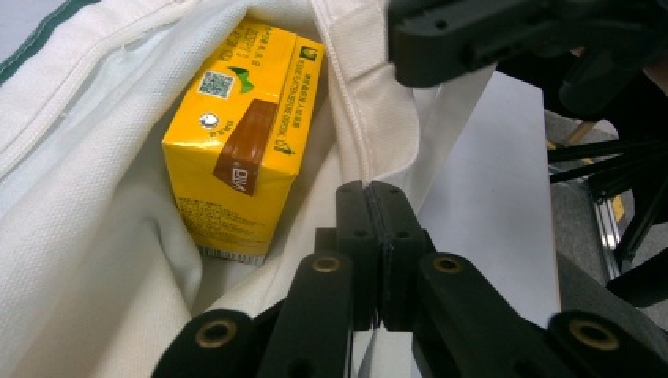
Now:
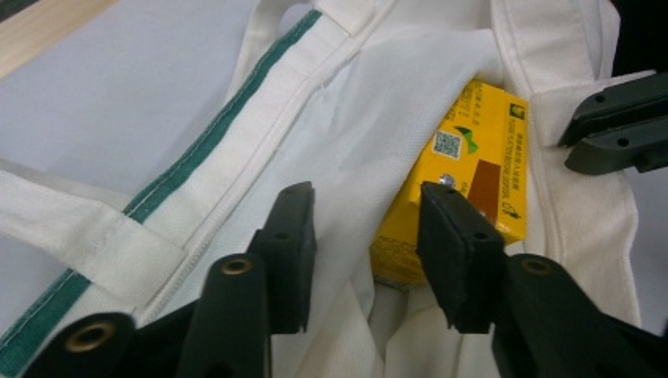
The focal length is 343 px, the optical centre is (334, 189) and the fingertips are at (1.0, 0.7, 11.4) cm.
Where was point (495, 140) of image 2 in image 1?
[276, 80]
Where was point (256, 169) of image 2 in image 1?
[31, 137]
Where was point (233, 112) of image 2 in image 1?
[5, 76]
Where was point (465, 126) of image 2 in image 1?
[241, 67]
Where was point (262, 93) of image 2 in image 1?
[43, 55]
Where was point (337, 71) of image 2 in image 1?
[151, 35]
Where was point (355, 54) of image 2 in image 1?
[178, 19]
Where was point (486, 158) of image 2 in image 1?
[261, 97]
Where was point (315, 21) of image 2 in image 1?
out of view
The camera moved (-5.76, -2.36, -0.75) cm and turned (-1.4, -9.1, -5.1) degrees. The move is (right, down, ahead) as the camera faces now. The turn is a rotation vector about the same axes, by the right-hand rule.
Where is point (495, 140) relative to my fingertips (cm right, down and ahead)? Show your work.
Same point in image 1: (276, 80)
Lens distortion: small
Corrected for the turn = (276, 80) rotated by (1.4, 9.1, 5.1) degrees = (341, 70)
Parallax in x = 341 − 495 = -154 px
Pixels from centre = 341 − 334 = 7 px
Depth = (focal length × move right − pixels from centre × move ahead) ÷ parallax = (343 × (-5.76) − 7 × (-0.75)) ÷ (-154) = (-1975.68 − (-5.25)) ÷ (-154) = -1970.43 ÷ (-154) = 12.8 cm
Right of the camera = (x − centre x) × depth ÷ focal length = (495 − 334) × 12.8 ÷ 343 = 6.0 cm
Down from the camera = (y − centre y) × depth ÷ focal length = (140 − 189) × 12.8 ÷ 343 = -1.8 cm
Offset = (right, down, depth) − fingertips = (6.0, -1.8, 12.8) − (1.0, 0.7, 11.4) = (5.0, -2.5, 1.4) cm
Between the fingers? no
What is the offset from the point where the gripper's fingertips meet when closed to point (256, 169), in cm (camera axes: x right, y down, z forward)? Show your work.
Same point in image 1: (31, 137)
Lens distortion: small
Corrected for the turn = (31, 137) rotated by (1.4, 9.1, 5.1) degrees = (121, 113)
Parallax in x = 121 − 256 = -135 px
Pixels from centre = 121 − 334 = -213 px
Depth = (focal length × move right − pixels from centre × move ahead) ÷ parallax = (343 × (-5.76) − (-213) × (-0.75)) ÷ (-135) = (-1975.68 − 159.75) ÷ (-135) = -2135.43 ÷ (-135) = 15.8 cm
Right of the camera = (x − centre x) × depth ÷ focal length = (256 − 334) × 15.8 ÷ 343 = -3.6 cm
Down from the camera = (y − centre y) × depth ÷ focal length = (169 − 189) × 15.8 ÷ 343 = -0.9 cm
Offset = (right, down, depth) − fingertips = (-3.6, -0.9, 15.8) − (1.0, 0.7, 11.4) = (-4.6, -1.6, 4.4) cm
Between the fingers? no
